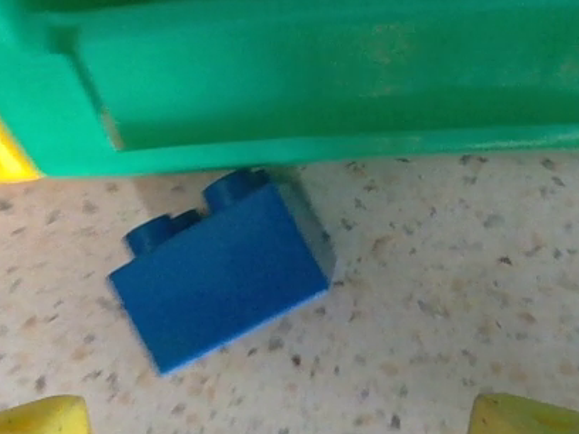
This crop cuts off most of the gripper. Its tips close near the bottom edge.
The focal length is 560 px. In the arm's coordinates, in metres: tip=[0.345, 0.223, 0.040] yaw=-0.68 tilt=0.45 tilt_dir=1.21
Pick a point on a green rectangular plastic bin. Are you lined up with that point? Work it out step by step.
Green rectangular plastic bin: at (382, 71)
Going straight down, the gripper lands at: (295, 376)
Offset right in the picture ~ 0.017 m
Offset up in the picture ~ 0.054 m
Picture right, in the arm's axes = (cos(yaw), sin(yaw)) = (cos(-0.68), sin(-0.68)) = (0.778, -0.629)
Picture up, in the arm's axes = (-sin(yaw), cos(yaw)) = (0.629, 0.778)
Move = offset right * picture right + offset up * picture up = 0.017 * (0.778, -0.629) + 0.054 * (0.629, 0.778) = (0.047, 0.031) m
Target = tip + move = (0.345, 0.223) + (0.047, 0.031) = (0.392, 0.254) m
Length of the move = sqrt(0.047**2 + 0.031**2) = 0.056 m
Lined up (within 0.02 m)? 0.056 >= 0.02, so no
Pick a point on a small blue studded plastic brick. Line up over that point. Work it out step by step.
Small blue studded plastic brick: at (223, 271)
Going straight down, the gripper lands at: (295, 376)
Offset right in the picture ~ -0.007 m
Offset up in the picture ~ 0.026 m
Picture right, in the arm's axes = (cos(yaw), sin(yaw)) = (cos(-0.68), sin(-0.68)) = (0.778, -0.629)
Picture up, in the arm's axes = (-sin(yaw), cos(yaw)) = (0.629, 0.778)
Move = offset right * picture right + offset up * picture up = -0.007 * (0.778, -0.629) + 0.026 * (0.629, 0.778) = (0.011, 0.025) m
Target = tip + move = (0.345, 0.223) + (0.011, 0.025) = (0.356, 0.248) m
Length of the move = sqrt(0.011**2 + 0.025**2) = 0.027 m
Lined up before the move (within 0.02 m)? 0.027 >= 0.02, so no
